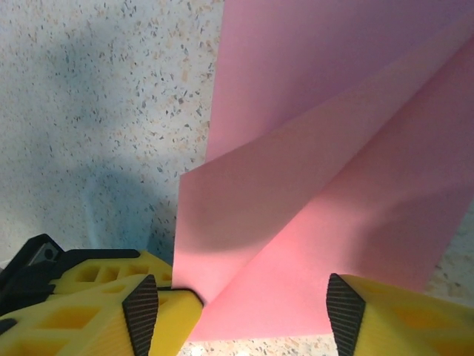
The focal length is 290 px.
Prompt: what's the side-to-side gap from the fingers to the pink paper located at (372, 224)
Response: right 4.2 centimeters

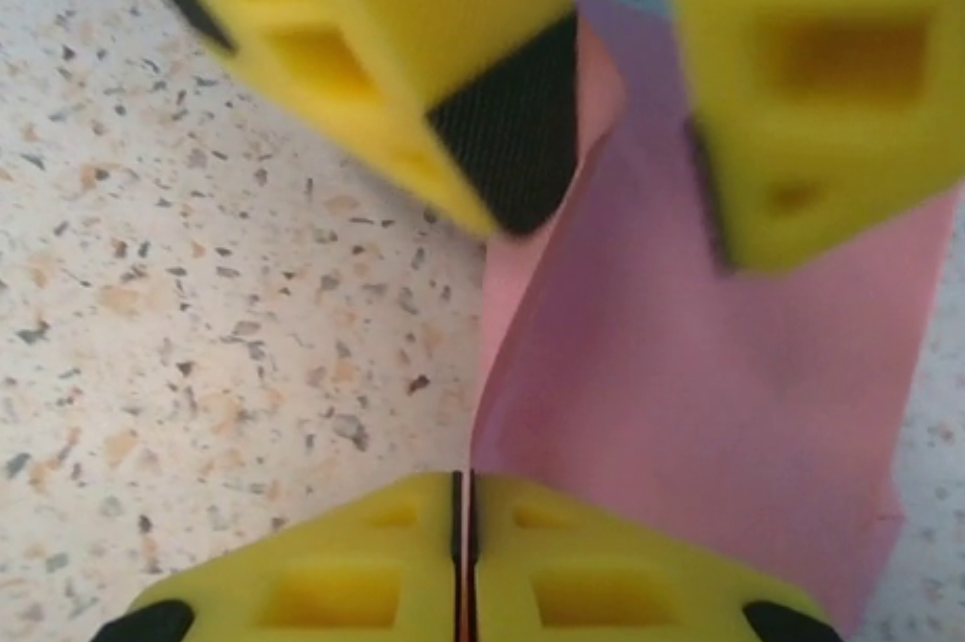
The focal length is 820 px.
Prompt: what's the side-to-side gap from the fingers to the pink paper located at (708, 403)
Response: right 4.0 centimeters

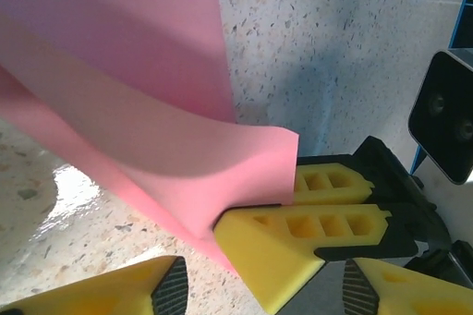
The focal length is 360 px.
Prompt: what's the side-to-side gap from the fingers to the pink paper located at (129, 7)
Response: left 3.5 centimeters

